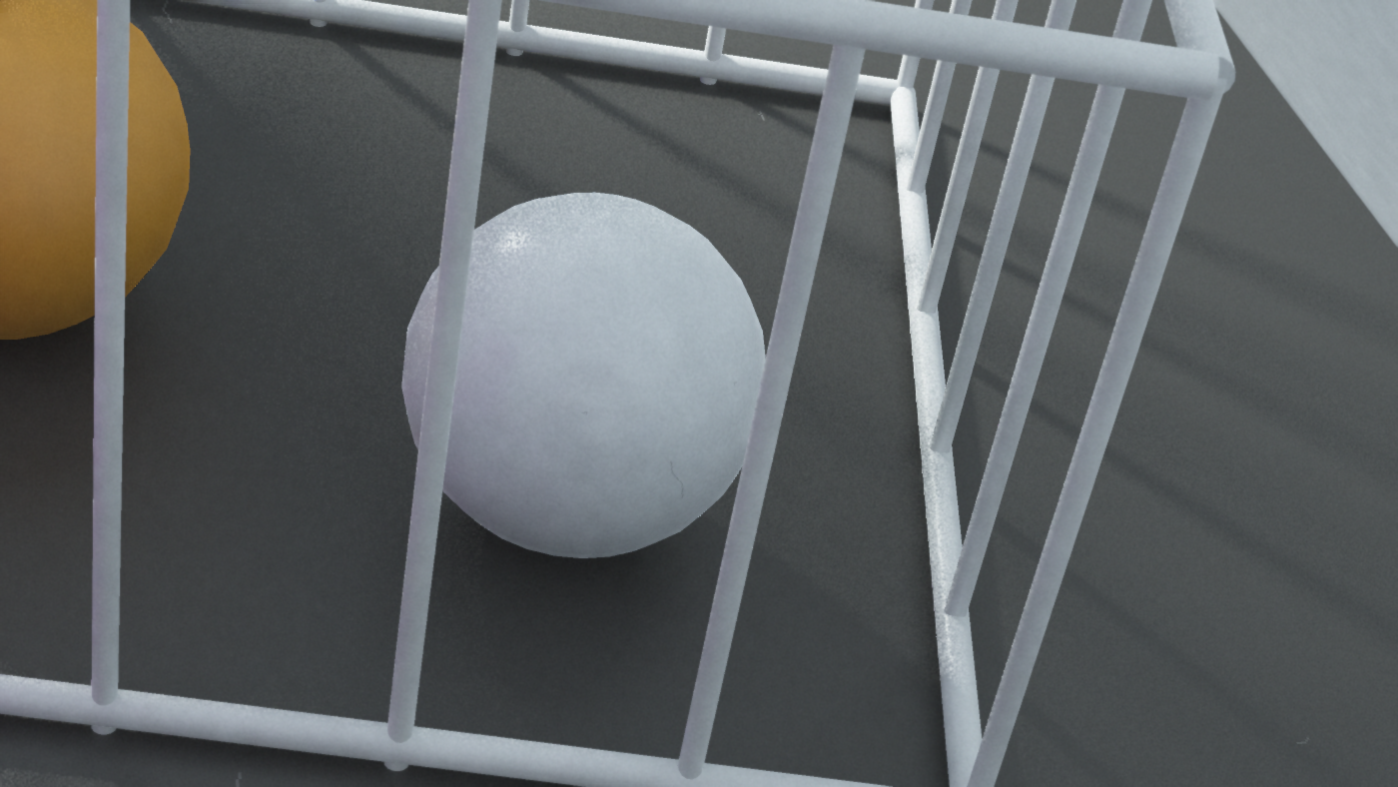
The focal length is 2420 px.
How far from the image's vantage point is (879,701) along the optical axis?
0.42 meters

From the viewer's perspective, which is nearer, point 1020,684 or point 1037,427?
point 1020,684

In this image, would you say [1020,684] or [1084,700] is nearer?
[1020,684]

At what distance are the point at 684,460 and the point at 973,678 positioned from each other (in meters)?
0.06

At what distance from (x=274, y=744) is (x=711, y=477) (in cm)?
8.5

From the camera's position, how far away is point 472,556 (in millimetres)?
429

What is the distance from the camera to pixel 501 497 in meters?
0.40

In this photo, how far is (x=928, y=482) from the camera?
1.501 ft

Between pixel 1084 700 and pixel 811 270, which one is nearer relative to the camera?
pixel 811 270

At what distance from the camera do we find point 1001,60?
12.02 inches

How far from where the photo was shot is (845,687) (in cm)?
41.7

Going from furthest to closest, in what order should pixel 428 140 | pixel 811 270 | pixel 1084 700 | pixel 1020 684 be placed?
pixel 428 140
pixel 1084 700
pixel 1020 684
pixel 811 270

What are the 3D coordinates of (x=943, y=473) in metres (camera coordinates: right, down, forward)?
(0.046, 0.015, 0.458)

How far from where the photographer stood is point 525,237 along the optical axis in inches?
15.87

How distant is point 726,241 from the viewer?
523 mm

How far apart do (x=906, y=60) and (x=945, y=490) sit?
0.15m

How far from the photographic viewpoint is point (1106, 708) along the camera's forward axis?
42.4 cm

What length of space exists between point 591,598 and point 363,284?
0.10m

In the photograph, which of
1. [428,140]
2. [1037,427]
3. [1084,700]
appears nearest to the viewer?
[1084,700]

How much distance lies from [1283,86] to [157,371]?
2343mm

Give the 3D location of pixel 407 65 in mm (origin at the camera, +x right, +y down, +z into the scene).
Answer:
(-67, -76, 561)

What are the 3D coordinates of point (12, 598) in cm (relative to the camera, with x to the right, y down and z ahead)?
(-11.4, 3.4, 40.3)

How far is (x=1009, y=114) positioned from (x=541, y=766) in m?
0.26
